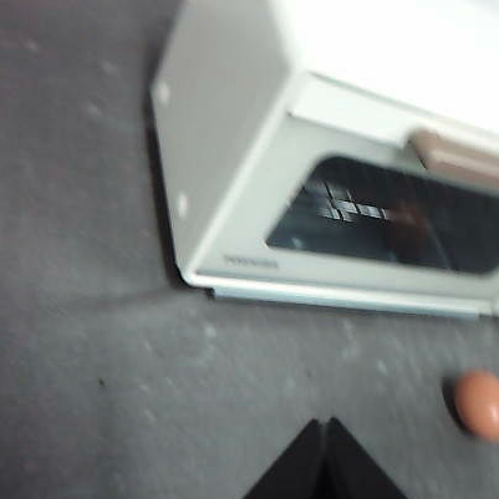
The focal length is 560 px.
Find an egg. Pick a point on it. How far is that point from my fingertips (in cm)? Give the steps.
Where the fingertips would meet: at (329, 433), depth: about 12.3 cm
Egg: at (484, 406), depth: about 45.8 cm
Ahead = object depth - fingertip depth = 45.8 - 12.3 = 33.5 cm
Right of the fingertips: about 12.8 cm
Down from the fingertips: about 5.8 cm
Total distance = sqrt(ahead^2 + right^2 + down^2) = sqrt(33.5^2 + 12.8^2 + 5.8^2) = 36.3 cm
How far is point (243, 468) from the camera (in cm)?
35.3
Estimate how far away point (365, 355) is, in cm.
46.7
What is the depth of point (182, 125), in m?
0.401
